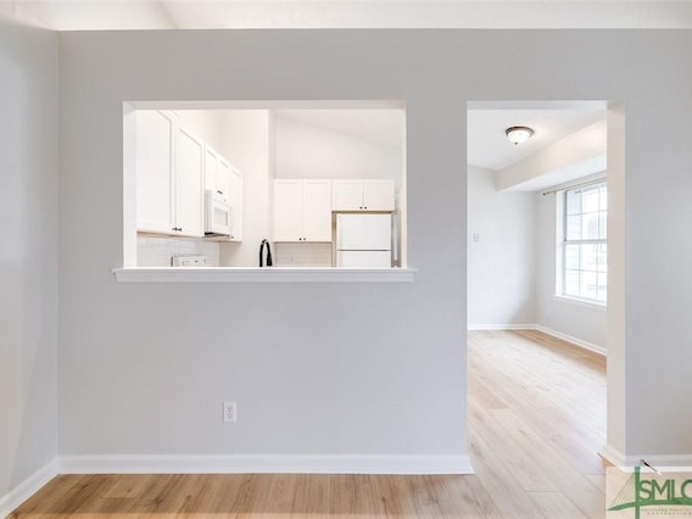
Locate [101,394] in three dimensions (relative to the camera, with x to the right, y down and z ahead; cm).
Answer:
(-133, 73, 219)

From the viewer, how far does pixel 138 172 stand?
2.38 m

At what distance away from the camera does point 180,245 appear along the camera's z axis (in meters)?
3.68

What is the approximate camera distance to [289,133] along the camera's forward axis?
5865 millimetres

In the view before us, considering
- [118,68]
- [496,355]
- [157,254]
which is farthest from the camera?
[496,355]

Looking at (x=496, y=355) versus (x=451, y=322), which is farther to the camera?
(x=496, y=355)

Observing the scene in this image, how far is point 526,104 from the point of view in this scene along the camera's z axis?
7.37 feet

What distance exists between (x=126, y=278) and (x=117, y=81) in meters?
1.08

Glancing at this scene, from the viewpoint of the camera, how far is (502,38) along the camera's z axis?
7.26ft

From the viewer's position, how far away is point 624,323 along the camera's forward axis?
2.24 metres

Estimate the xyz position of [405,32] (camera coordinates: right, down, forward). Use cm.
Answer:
(32, -124, 221)

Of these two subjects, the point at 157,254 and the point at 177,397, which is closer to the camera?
the point at 177,397

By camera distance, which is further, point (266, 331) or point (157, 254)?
point (157, 254)

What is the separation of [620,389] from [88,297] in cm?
297

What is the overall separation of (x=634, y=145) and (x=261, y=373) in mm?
2384

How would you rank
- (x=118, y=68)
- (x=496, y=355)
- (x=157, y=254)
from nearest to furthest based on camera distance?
(x=118, y=68), (x=157, y=254), (x=496, y=355)

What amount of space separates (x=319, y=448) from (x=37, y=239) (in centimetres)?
184

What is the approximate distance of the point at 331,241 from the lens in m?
5.52

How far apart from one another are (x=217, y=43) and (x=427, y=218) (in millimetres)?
1493

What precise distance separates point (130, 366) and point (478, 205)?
5.44m

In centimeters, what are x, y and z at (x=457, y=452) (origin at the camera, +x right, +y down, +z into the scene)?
(61, 105, 221)

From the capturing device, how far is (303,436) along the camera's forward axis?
221cm

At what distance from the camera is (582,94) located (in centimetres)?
222
